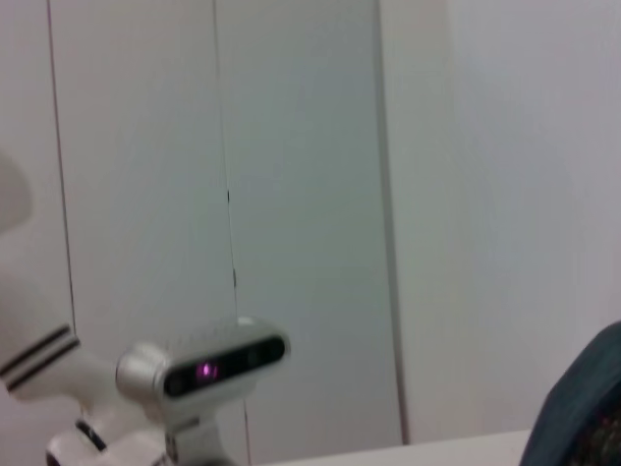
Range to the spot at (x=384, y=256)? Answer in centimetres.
142.6 cm.
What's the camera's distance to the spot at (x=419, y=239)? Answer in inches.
Its depth is about 49.0 in.
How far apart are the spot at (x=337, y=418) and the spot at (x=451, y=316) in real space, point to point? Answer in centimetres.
About 46.0 cm apart.
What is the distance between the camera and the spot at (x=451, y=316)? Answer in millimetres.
1118 mm, roughly.
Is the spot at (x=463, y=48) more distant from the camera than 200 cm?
No
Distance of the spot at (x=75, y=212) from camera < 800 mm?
No
